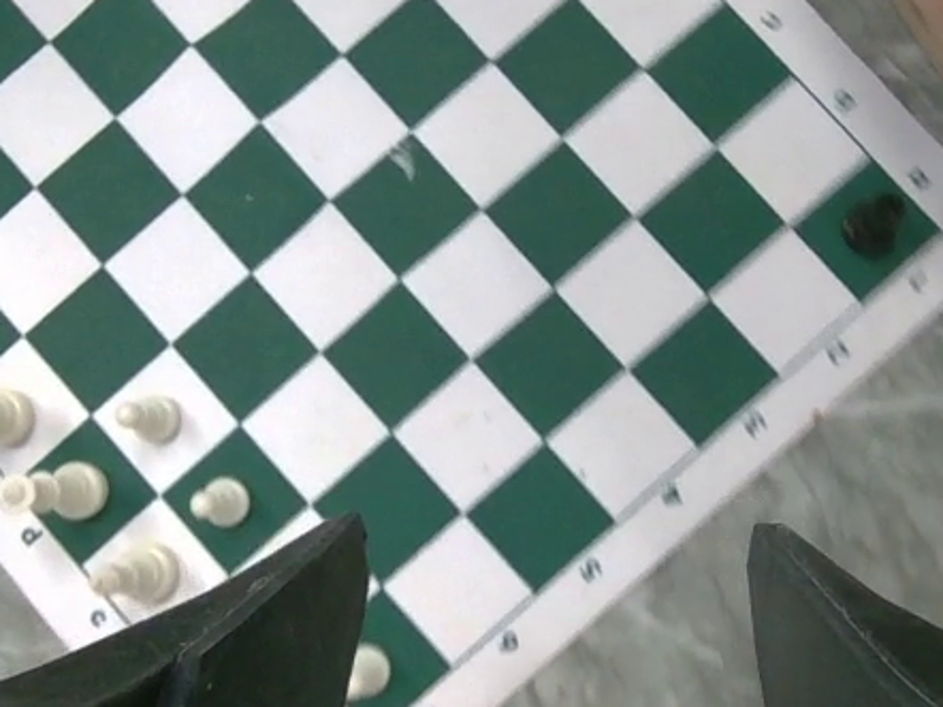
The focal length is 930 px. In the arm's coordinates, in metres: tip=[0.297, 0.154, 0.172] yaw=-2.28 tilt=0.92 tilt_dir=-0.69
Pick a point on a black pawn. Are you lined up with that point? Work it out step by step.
Black pawn: at (875, 214)
Where the gripper would land if lowered straight down: (583, 510)
Offset right in the image: about 0.098 m
Offset up in the image: about 0.100 m
Image right, in the arm's axes = (cos(yaw), sin(yaw)) = (cos(-2.28), sin(-2.28)) = (-0.651, -0.759)
Image up, in the arm's axes = (-sin(yaw), cos(yaw)) = (0.759, -0.651)
Move = offset right * image right + offset up * image up = 0.098 * (-0.651, -0.759) + 0.100 * (0.759, -0.651) = (0.012, -0.139) m
Target = tip + move = (0.297, 0.154) + (0.012, -0.139) = (0.309, 0.015) m
Distance to move = sqrt(0.012^2 + (-0.139)^2) = 0.140 m
Lined up (within 0.02 m)? 0.140 >= 0.02, so no
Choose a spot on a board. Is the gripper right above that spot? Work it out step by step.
Board: at (393, 186)
Where the gripper would land if lowered straight down: (583, 510)
Offset right in the image: about -0.066 m
Offset up in the image: about 0.111 m
Image right, in the arm's axes = (cos(yaw), sin(yaw)) = (cos(-2.28), sin(-2.28)) = (-0.651, -0.759)
Image up, in the arm's axes = (-sin(yaw), cos(yaw)) = (0.759, -0.651)
Move = offset right * image right + offset up * image up = -0.066 * (-0.651, -0.759) + 0.111 * (0.759, -0.651) = (0.127, -0.022) m
Target = tip + move = (0.297, 0.154) + (0.127, -0.022) = (0.424, 0.132) m
Distance to move = sqrt(0.127^2 + (-0.022)^2) = 0.129 m
Lined up (within 0.02 m)? 0.129 >= 0.02, so no
